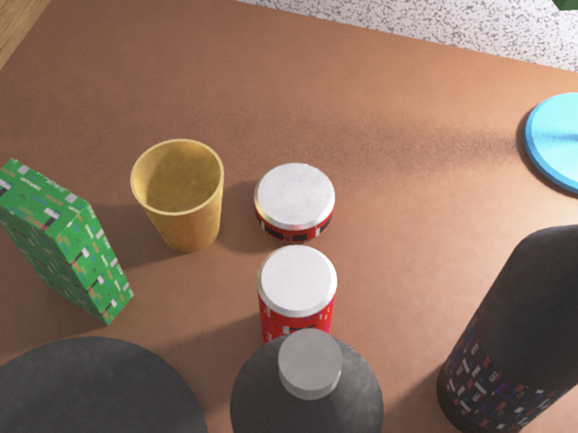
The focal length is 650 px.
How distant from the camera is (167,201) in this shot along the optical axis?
0.696 m

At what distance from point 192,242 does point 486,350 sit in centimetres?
31.7

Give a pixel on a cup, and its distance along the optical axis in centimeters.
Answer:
(180, 189), 69.6 centimeters

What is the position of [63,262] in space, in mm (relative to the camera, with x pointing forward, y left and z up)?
(539, 185, -38)

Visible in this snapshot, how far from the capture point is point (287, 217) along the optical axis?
26.37 inches

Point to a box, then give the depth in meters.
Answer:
[62,241], 0.508 meters

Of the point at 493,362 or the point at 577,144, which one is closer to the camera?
the point at 493,362

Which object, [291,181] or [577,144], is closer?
[291,181]

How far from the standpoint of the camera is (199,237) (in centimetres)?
66.0

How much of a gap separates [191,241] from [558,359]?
374 mm

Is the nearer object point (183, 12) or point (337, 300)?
point (337, 300)

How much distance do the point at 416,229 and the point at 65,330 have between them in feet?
1.230

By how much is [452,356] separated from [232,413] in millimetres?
253

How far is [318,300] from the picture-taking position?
1.729ft

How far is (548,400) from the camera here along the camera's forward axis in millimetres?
477

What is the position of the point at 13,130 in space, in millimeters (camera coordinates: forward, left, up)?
(774, 326, 102)

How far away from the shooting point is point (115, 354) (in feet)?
2.025

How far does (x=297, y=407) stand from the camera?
1.054 ft

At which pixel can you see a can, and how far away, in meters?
(295, 291), 0.531 meters

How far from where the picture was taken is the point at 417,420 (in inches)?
23.53
